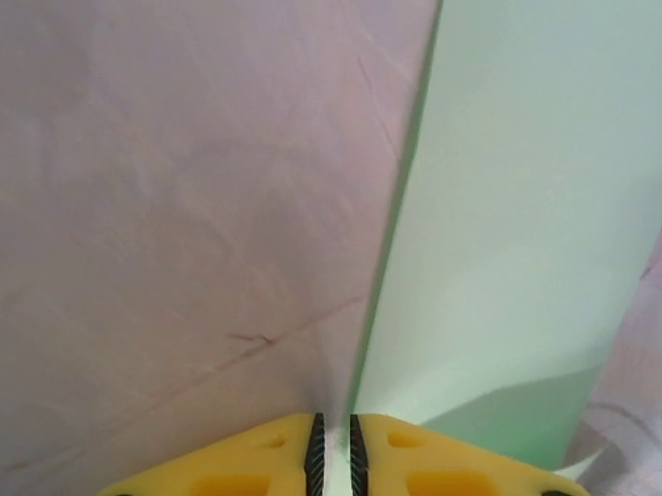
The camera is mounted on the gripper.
farther from camera (the spot at (631, 236) vs the spot at (329, 465)) ... spot at (631, 236)
the spot at (319, 342) distance from lens (millimeters) ... 88
the spot at (508, 103) depth (from camera) (millimeters) ... 94
